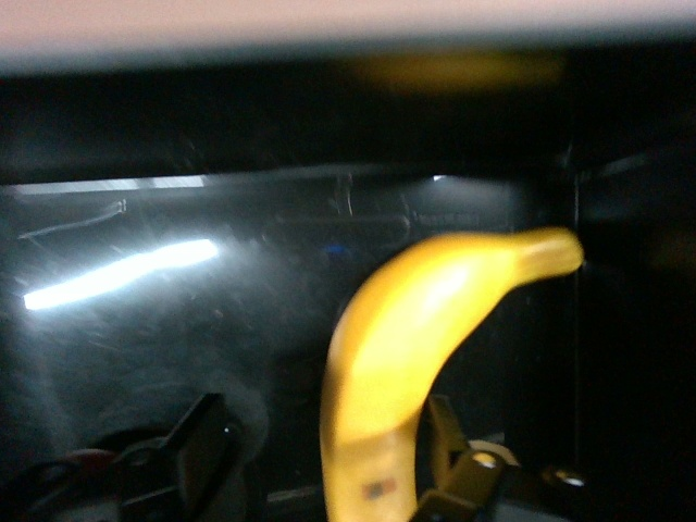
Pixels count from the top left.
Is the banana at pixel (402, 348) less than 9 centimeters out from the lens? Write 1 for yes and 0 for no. 0
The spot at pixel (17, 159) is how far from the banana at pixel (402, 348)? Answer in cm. 13.7
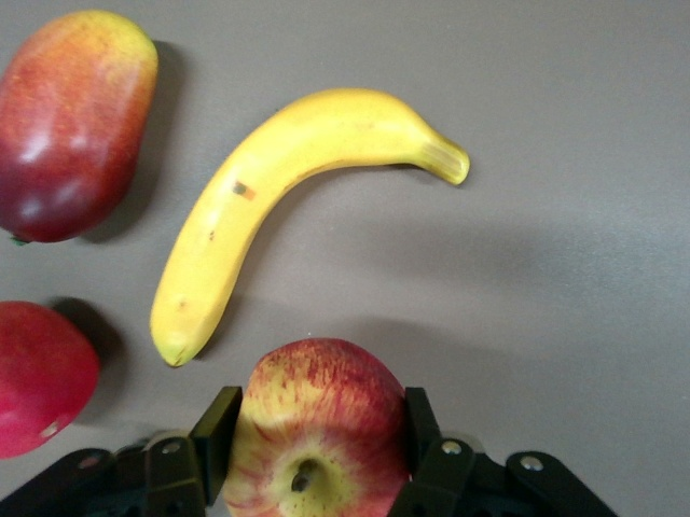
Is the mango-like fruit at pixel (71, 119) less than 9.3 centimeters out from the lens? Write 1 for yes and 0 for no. 0
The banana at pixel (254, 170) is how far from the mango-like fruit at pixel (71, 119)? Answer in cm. 8.5
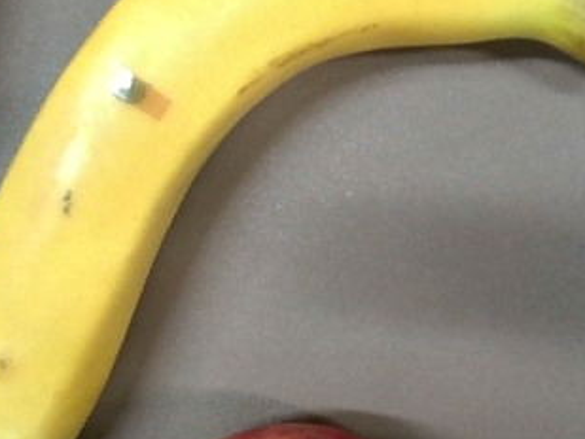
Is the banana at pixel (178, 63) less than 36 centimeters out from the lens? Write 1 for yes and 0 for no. 1
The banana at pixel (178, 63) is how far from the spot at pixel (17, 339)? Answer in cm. 6.8
